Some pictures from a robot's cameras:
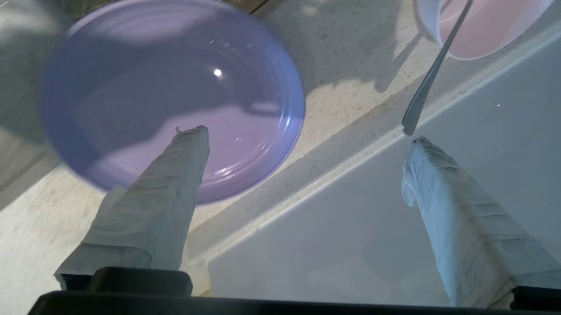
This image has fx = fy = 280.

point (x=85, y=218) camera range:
28.9 cm
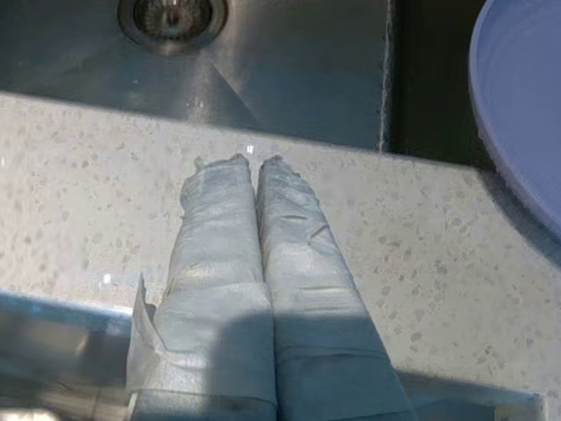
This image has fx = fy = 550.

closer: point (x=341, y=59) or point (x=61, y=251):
point (x=61, y=251)
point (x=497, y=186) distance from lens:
26.3 cm
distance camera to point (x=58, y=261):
22.1 cm
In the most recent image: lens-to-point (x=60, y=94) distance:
51.9 cm
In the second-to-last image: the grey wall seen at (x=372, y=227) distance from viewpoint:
28.4 cm
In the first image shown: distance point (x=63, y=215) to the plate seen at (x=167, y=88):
17.6 cm
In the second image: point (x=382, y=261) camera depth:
23.9 cm
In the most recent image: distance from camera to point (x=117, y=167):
24.3 cm
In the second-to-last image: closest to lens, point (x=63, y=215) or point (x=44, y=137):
point (x=44, y=137)
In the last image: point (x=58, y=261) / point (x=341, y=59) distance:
42.0 cm
